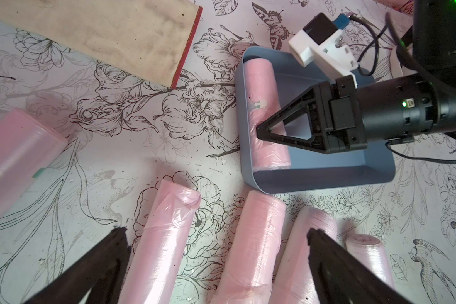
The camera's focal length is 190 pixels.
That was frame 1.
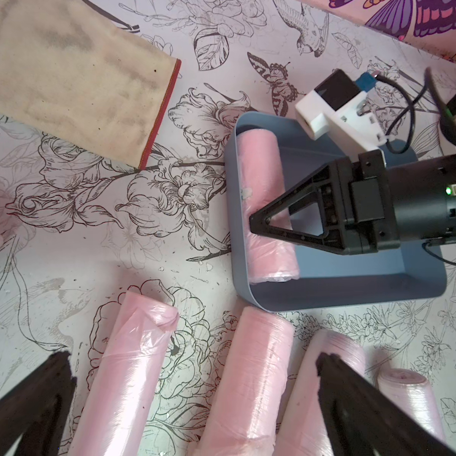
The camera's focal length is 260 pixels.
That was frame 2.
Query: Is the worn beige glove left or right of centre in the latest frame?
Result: left
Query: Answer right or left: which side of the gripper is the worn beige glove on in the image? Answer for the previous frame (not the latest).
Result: left
